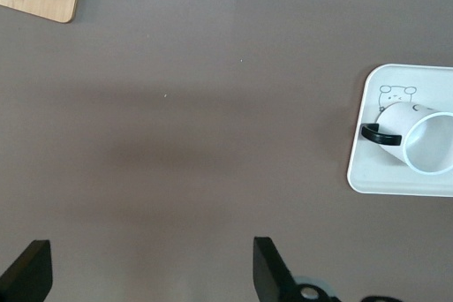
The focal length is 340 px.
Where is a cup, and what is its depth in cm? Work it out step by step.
Location: (423, 133)
Opposite edges: (404, 162), (419, 104)
Size in the image = √((419 - 404)² + (162 - 104)²) = 60 px
Actual size ≈ 9.0 cm
Depth = focal length · actual size / size in the image = 340 · 9.0 / 60 = 51.0 cm
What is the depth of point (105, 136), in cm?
55.2
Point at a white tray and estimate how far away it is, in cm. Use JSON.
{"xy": [376, 171], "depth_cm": 57.3}
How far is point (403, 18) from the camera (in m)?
0.51
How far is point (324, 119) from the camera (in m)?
0.55
